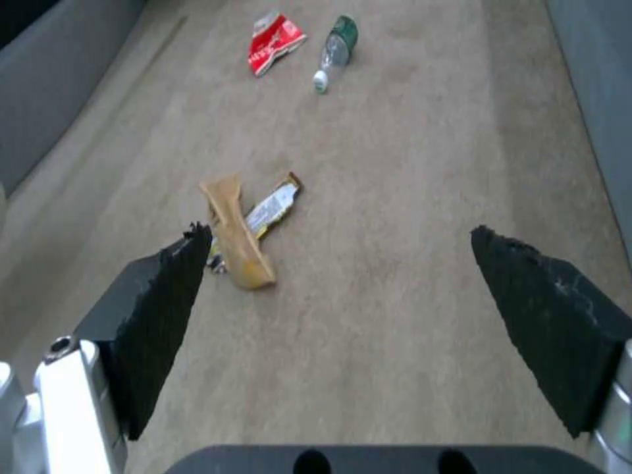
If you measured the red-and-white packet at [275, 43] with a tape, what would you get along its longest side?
0.15 m.
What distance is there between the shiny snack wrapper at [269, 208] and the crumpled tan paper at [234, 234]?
0.09 m.
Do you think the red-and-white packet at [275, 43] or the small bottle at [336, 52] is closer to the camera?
The small bottle.
